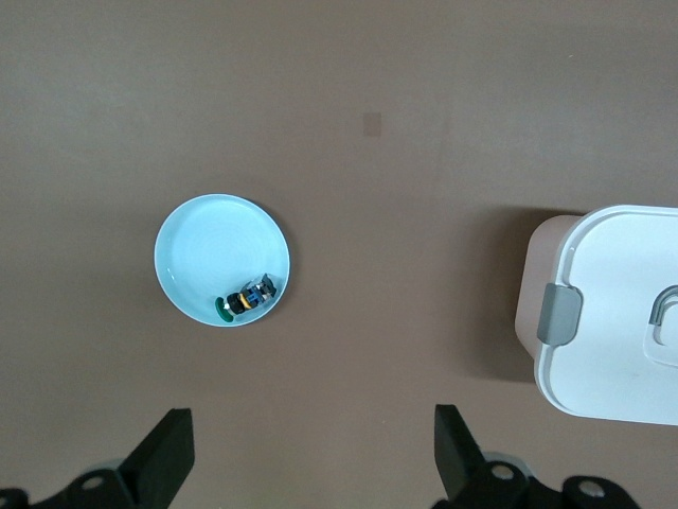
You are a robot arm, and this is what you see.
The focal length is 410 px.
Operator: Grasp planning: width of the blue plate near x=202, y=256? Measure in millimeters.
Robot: 186 millimeters
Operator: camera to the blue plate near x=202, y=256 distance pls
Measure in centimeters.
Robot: 57.4 centimeters
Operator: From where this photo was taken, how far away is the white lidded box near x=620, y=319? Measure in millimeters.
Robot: 417 millimeters
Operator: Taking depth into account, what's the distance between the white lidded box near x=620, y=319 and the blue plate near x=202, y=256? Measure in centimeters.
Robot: 50.9 centimeters
